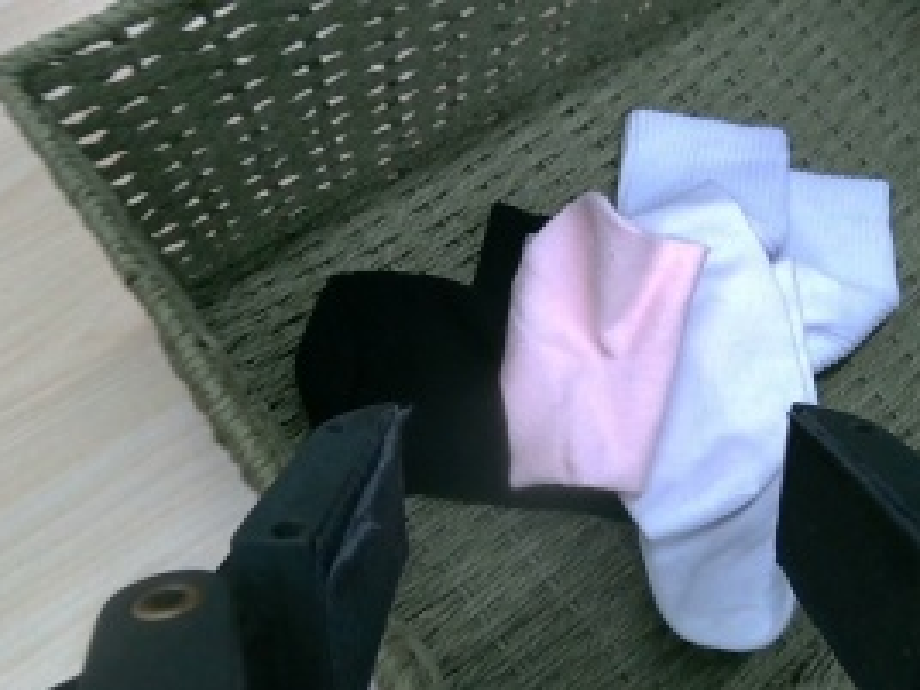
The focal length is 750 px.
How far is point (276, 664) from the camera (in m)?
0.072
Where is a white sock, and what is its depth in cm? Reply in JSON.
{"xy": [705, 506], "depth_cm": 24.2}
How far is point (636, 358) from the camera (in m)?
0.235
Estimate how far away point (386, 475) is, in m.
0.092
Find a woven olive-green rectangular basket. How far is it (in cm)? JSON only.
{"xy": [286, 142], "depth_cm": 26.2}
